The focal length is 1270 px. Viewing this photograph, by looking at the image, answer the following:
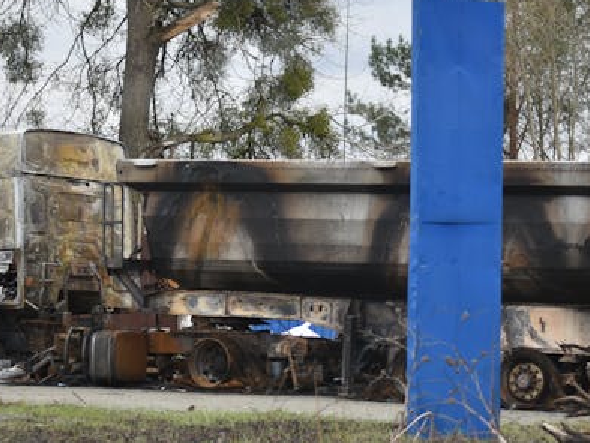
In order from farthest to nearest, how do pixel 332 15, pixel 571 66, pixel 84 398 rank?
pixel 571 66
pixel 332 15
pixel 84 398

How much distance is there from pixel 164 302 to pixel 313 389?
2594 millimetres

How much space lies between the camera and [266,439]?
416 inches

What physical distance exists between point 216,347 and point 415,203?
8537 mm

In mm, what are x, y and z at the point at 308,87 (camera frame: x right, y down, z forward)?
(270, -2597, 24878)

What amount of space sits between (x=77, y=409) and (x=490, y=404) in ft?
17.4

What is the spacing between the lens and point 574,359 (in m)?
15.8

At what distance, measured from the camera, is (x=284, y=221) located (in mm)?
17429

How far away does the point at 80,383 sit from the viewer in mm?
19525

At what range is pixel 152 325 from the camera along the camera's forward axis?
61.9 ft

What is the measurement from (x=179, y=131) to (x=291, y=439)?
651 inches

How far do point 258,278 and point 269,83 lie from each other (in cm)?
818

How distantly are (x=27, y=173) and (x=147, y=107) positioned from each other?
6529 mm

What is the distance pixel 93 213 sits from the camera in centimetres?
2026

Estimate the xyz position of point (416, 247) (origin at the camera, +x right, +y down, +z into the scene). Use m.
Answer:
(1.00, 0.21, 10.42)

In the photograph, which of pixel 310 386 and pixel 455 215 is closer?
pixel 455 215

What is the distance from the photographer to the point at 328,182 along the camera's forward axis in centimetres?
1689

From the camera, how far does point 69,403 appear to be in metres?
15.0

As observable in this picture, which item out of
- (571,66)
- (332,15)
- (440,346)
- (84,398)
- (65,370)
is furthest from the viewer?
(571,66)

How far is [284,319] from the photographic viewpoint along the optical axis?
18.0 meters

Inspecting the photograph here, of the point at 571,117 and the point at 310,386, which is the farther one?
the point at 571,117

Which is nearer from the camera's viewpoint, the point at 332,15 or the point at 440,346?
the point at 440,346

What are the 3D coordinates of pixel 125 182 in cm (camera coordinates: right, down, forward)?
(-241, -55, 1841)
